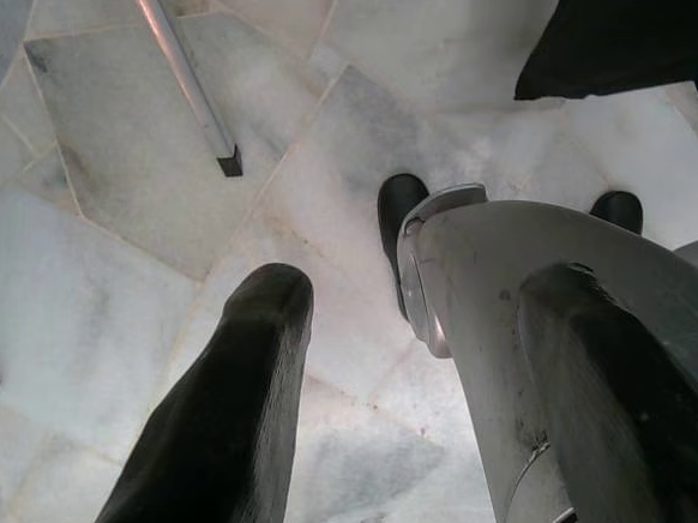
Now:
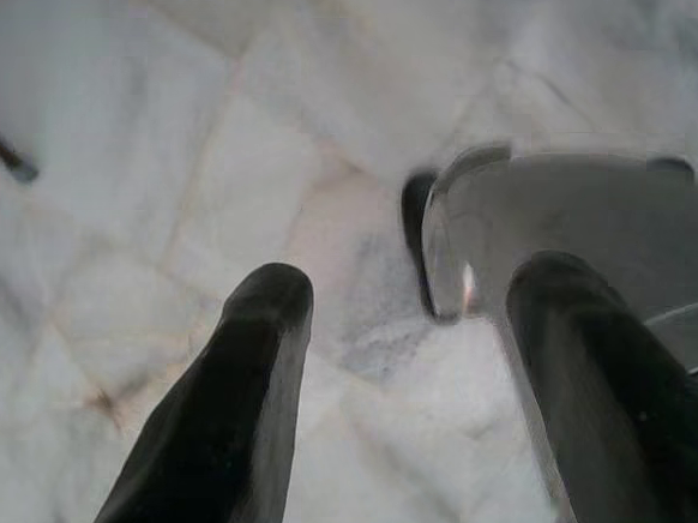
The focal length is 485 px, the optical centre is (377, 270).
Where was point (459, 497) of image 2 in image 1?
out of view
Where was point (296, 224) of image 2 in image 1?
hidden
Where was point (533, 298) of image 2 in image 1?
on the gripper
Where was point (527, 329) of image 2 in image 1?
on the gripper
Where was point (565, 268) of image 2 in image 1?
on the gripper
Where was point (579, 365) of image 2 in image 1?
on the gripper
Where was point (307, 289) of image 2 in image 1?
on the gripper
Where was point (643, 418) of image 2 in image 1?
on the gripper
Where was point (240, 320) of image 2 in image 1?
on the gripper
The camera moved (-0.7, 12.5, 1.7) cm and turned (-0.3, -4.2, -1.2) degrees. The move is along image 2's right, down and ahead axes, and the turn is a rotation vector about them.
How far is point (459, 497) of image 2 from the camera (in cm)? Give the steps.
Match in image 1: out of view, so can't triangulate
Depth by eye ≈ 64.2 cm
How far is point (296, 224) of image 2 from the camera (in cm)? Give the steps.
Match in image 1: hidden, so can't triangulate
Depth by eye ≈ 56.4 cm
